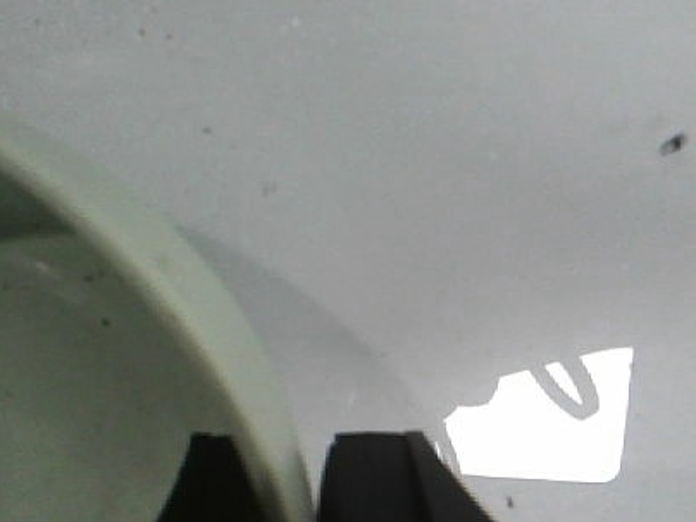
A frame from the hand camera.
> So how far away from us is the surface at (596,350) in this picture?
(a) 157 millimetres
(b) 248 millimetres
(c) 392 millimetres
(a) 157 millimetres
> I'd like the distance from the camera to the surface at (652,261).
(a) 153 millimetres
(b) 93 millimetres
(a) 153 millimetres
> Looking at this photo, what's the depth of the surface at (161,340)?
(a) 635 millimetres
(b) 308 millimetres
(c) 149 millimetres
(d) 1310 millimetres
(c) 149 millimetres
